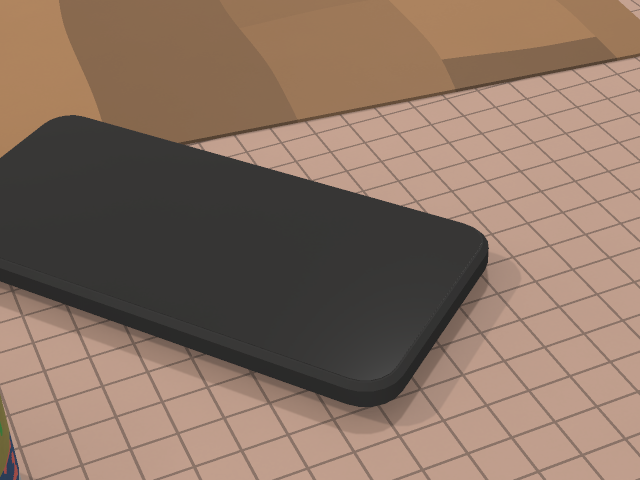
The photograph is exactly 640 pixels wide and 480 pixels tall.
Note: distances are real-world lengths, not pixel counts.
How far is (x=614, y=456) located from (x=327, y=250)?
93mm

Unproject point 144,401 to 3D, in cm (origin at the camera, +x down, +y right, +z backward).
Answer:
(3.9, -4.2, -30.9)

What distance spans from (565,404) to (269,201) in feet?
0.337

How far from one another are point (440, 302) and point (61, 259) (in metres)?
0.101

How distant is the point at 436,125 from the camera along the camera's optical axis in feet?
1.322

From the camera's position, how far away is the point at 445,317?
0.320m

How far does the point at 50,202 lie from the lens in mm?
360

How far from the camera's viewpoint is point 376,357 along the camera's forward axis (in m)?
0.305

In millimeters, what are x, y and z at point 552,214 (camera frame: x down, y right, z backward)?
(-7, 66, -364)

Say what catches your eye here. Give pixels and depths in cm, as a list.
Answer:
- phone (233, 257): 33.7 cm

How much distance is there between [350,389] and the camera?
299 mm

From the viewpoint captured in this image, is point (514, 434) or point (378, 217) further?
point (378, 217)

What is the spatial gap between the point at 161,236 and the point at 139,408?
0.057 metres

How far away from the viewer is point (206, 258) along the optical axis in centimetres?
33.7

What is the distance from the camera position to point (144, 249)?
1.120ft

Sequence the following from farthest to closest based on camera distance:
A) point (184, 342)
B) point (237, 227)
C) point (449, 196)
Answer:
1. point (449, 196)
2. point (237, 227)
3. point (184, 342)

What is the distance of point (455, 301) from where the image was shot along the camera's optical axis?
324 mm

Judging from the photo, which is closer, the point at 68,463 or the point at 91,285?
the point at 68,463
